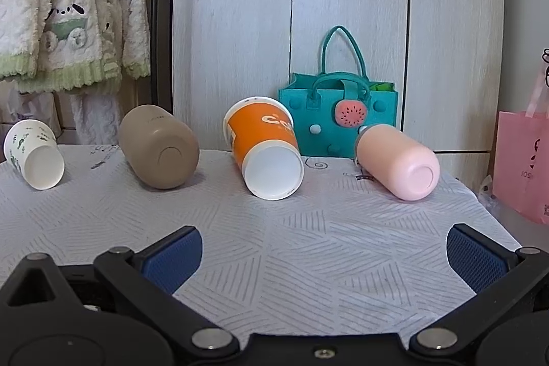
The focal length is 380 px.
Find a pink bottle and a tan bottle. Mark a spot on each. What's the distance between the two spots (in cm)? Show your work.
Pink bottle: at (397, 162), depth ≈ 37.9 cm
Tan bottle: at (159, 146), depth ≈ 35.5 cm
Difference across the image ≈ 23.8 cm
Depth difference = 37.9 - 35.5 = 2.4 cm
Straight-line distance = √(difference across the image² + depth difference²) = √(23.8² + 2.4²) = 23.9 cm
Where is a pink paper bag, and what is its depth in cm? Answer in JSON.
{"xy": [538, 164], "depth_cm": 84.4}
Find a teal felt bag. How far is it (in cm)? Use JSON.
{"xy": [339, 113], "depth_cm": 91.9}
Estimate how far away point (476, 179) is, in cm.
126.1
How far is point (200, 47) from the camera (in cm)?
105.1
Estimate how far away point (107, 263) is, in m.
0.07
